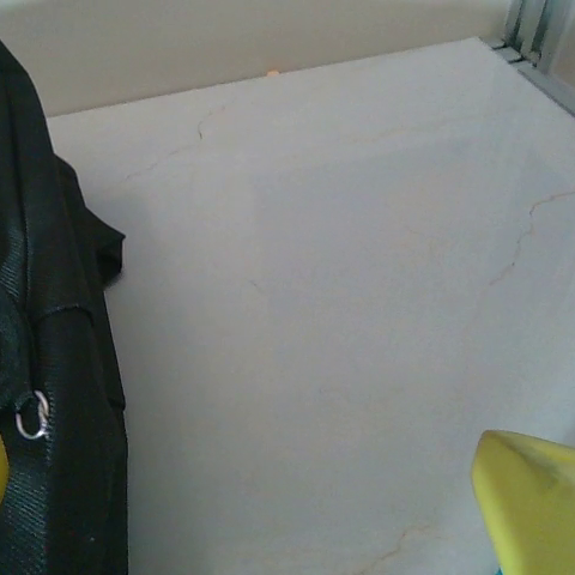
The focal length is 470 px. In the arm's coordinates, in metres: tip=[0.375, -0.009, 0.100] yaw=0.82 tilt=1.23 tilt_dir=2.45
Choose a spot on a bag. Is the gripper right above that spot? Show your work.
Bag: at (10, 304)
Where the gripper would land: (274, 566)
Gap right in the image ≈ -0.068 m
Gap up in the image ≈ 0.050 m
Image right, in the arm's axes = (cos(yaw), sin(yaw)) = (cos(0.82), sin(0.82)) = (0.682, 0.731)
Image up, in the arm's axes = (-sin(yaw), cos(yaw)) = (-0.731, 0.682)
Move = gap right × image right + gap up × image up = -0.068 × (0.682, 0.731) + 0.050 × (-0.731, 0.682) = (-0.083, -0.016) m
Goal = tip + move = (0.375, -0.009) + (-0.083, -0.016) = (0.292, -0.025) m
Length of the move = √((-0.083)² + (-0.016)²) = 0.085 m
Lined up (within 0.02 m)? 0.085 ≥ 0.02, so no
